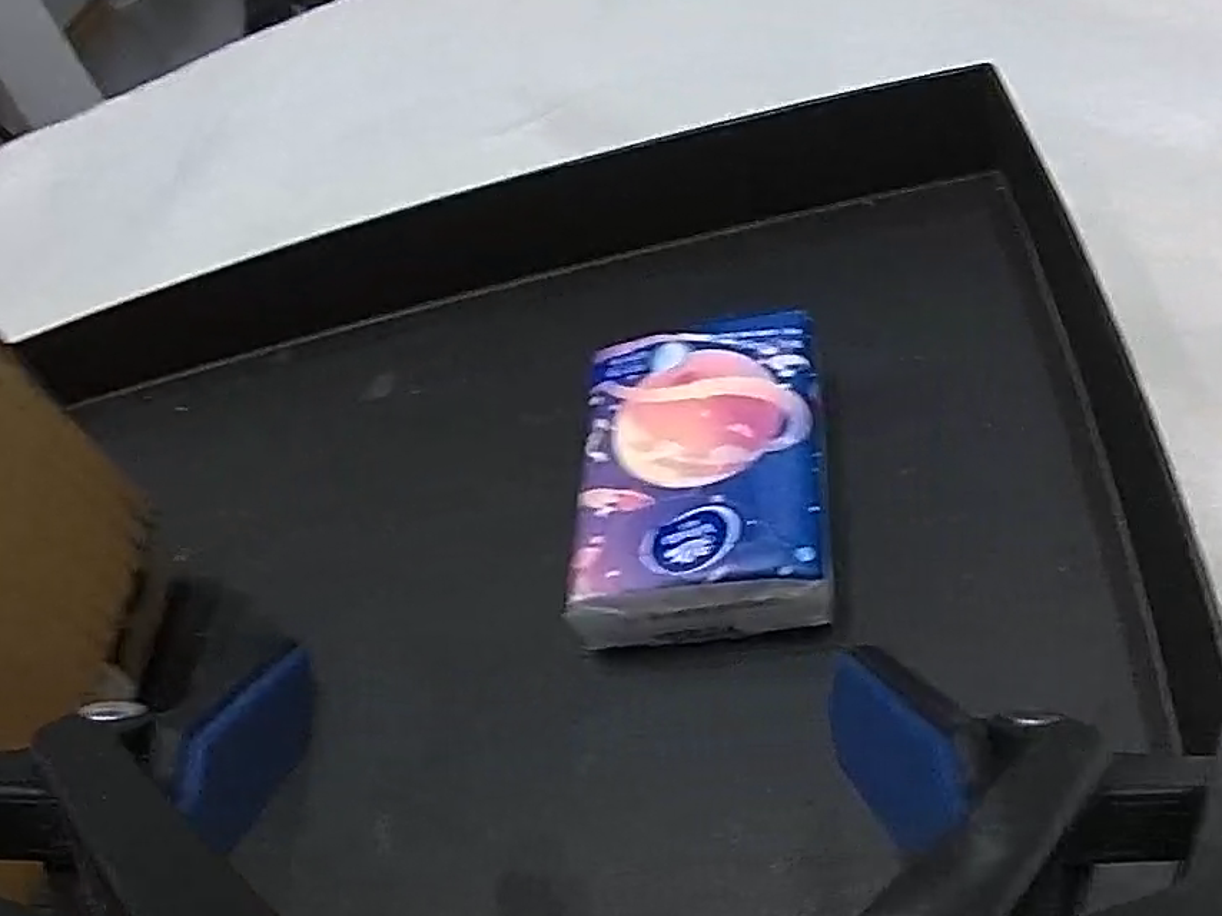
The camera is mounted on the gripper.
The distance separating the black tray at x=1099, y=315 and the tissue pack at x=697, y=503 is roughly 0.09m.
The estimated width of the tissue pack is 0.05m.
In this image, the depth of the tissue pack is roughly 0.21m.
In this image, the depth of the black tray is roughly 0.19m.
